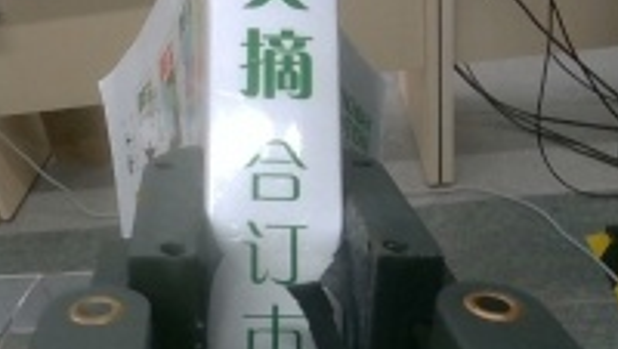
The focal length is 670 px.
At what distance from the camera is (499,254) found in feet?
4.974

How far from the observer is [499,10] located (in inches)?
58.52

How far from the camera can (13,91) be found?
1555 millimetres

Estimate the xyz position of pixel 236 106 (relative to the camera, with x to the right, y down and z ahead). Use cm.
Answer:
(-1.0, -0.9, 8.9)

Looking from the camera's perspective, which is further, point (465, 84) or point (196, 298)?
point (465, 84)

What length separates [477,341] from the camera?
0.069 meters

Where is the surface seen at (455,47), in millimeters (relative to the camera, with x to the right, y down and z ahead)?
(313, -279, 1537)

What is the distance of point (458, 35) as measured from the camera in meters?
1.521

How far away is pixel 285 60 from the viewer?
0.091m

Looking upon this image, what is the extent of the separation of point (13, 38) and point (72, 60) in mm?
145

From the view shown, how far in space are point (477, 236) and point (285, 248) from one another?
1533mm

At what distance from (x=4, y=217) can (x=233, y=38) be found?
1881 millimetres

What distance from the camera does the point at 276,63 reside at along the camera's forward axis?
0.091 metres

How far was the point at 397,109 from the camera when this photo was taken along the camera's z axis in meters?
2.073

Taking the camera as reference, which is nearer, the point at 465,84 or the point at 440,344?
the point at 440,344

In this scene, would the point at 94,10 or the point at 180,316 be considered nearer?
the point at 180,316

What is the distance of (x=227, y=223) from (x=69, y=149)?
6.625ft

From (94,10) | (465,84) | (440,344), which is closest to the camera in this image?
(440,344)

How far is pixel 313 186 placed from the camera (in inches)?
3.53

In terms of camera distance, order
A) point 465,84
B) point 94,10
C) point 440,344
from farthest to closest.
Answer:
point 465,84 > point 94,10 > point 440,344

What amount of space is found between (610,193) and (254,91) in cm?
171.1

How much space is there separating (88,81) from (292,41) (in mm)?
1555

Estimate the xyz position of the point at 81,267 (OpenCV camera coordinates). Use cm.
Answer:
(-55.2, 22.6, 157.5)
